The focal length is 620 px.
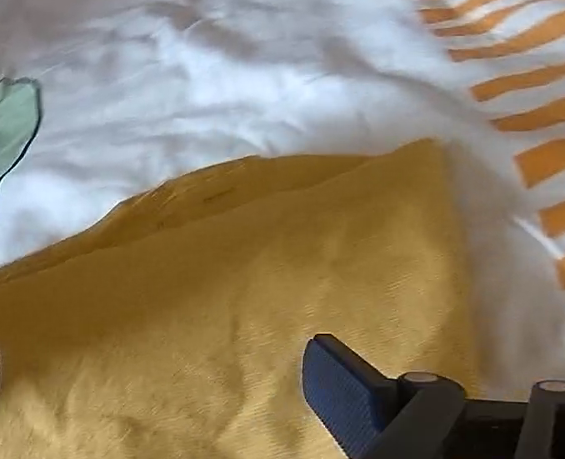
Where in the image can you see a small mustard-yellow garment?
(187, 315)

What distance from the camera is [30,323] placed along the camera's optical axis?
25.9 centimetres

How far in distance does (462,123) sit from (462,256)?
7.9cm

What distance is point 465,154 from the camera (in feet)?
0.872

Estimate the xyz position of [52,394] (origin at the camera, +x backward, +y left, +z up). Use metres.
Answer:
(-0.231, 0.090, -0.067)

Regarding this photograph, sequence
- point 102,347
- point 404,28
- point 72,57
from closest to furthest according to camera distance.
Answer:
point 102,347 → point 404,28 → point 72,57

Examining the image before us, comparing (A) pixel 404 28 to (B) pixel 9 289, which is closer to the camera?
(B) pixel 9 289

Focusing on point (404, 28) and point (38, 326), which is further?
point (404, 28)

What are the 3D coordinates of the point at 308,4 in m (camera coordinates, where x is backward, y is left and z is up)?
(-0.403, -0.022, 0.151)

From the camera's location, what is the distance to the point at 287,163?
291 mm

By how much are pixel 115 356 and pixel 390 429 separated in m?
0.172

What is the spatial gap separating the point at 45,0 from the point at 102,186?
0.369m

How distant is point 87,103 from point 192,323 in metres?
0.223

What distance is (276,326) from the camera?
22.8 cm

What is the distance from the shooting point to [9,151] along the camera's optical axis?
38.3cm

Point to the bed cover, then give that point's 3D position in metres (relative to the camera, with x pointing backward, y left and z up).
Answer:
(229,57), at (-0.368, 0.030, 0.105)

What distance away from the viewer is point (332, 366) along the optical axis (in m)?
0.120

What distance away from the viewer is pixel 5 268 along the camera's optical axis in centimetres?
30.6

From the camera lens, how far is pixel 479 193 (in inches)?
9.85
